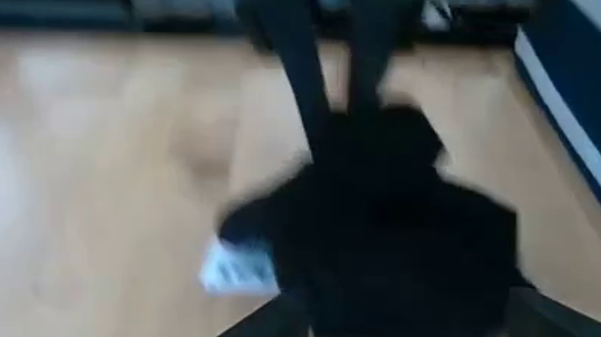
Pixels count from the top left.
**Question:** From the camera's view, which way should the gripper move to reach the white tag located at 238,269: left or right?
**Answer:** Left.

**Question:** With col = 1 - int(2 * x / width), which index would the garment located at 401,256 get, column 0 or column 1?
**Answer:** Column 0.

